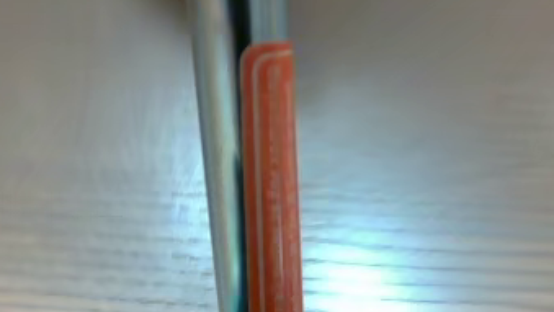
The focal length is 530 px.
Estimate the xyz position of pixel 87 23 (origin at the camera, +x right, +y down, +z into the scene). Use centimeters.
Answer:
(-5.6, -3.9, 15.8)

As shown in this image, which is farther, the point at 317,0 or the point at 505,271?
the point at 505,271

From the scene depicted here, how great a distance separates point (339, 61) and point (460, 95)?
1.58 inches

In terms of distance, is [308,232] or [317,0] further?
[308,232]

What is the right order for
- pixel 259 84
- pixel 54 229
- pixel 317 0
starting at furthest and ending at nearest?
1. pixel 54 229
2. pixel 317 0
3. pixel 259 84

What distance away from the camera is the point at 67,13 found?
15.7 cm

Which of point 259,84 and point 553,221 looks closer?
point 259,84

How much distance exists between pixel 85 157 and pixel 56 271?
0.152 ft

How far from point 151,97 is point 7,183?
0.058m

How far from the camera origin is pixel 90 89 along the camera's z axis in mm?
164

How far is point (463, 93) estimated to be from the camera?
167mm

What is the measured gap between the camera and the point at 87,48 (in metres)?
0.160

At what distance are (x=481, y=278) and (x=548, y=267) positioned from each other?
0.081 ft

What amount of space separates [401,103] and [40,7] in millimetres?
112

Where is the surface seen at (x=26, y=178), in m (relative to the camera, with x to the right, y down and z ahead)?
(-0.082, 0.008, 0.175)

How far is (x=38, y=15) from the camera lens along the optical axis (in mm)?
157

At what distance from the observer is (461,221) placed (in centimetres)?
18.3

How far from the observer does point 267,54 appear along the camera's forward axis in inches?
2.72

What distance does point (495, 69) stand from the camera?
0.165 m

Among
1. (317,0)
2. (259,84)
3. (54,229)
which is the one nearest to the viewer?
(259,84)

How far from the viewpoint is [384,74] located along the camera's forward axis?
0.541 ft

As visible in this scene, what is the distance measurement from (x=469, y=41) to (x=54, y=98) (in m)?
0.129

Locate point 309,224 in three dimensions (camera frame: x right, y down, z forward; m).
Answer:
(0.011, 0.024, 0.183)
